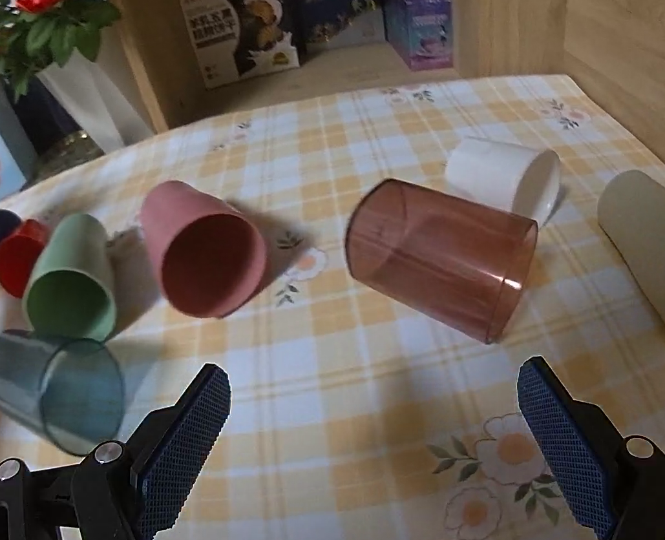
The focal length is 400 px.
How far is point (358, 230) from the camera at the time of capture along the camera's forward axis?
0.21 m

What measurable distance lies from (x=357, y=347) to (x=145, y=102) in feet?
1.55

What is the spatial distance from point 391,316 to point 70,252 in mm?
224

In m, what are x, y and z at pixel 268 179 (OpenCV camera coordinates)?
(-0.060, -0.083, 0.358)

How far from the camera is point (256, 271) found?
0.26 metres

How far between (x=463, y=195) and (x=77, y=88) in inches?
19.43

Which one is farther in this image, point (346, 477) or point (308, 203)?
point (308, 203)

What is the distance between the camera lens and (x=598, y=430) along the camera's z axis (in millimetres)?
69

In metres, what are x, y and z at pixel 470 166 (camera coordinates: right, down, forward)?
(0.091, -0.069, 0.249)

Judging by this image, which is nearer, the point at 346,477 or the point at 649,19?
the point at 346,477

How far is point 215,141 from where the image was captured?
0.43 m

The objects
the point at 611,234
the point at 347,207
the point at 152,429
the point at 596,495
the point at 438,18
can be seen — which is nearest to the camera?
the point at 596,495

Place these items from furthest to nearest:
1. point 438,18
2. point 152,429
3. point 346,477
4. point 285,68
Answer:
point 285,68 → point 438,18 → point 346,477 → point 152,429

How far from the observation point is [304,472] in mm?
183

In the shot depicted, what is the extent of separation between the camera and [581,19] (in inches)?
13.80

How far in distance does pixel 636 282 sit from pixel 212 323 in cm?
28.9

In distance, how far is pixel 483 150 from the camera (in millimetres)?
247

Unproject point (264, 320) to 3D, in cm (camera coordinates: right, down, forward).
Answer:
(-4.3, 3.2, 25.1)

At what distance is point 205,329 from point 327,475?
0.13m

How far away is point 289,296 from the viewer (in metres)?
0.26

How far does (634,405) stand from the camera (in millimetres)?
163

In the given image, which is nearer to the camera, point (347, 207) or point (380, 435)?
point (380, 435)

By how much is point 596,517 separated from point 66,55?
1.731ft
